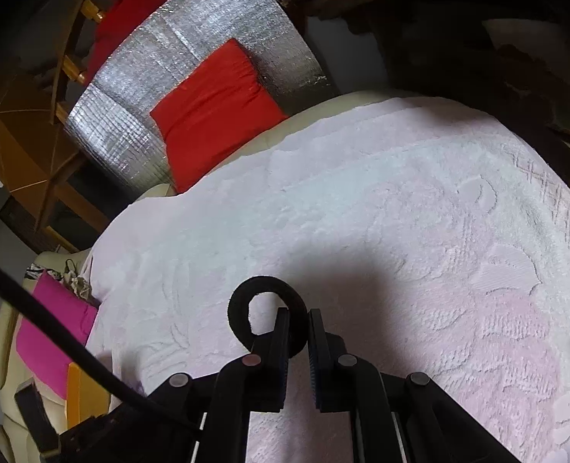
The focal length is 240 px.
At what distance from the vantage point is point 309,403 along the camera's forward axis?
5.15 inches

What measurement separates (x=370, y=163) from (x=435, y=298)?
164 millimetres

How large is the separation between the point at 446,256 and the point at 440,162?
108 millimetres

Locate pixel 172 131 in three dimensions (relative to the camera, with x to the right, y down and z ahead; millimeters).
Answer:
(-385, -349, 693)

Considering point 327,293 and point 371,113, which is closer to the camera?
point 327,293

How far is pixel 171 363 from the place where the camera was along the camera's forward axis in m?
0.214

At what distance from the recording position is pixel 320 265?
0.197 metres

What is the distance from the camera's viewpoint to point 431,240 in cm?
15.4

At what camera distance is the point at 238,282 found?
0.236 metres

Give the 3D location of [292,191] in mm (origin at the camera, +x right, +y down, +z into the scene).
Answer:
(8, -48, 282)

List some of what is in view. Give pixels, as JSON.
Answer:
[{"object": "black fuzzy ring", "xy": [239, 301]}]

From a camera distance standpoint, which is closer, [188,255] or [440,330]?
[440,330]

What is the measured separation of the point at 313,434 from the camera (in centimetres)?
11.3

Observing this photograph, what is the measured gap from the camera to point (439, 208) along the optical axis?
164 millimetres

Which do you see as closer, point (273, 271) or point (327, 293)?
point (327, 293)

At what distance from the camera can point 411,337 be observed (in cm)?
12.3

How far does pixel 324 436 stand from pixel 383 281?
119mm
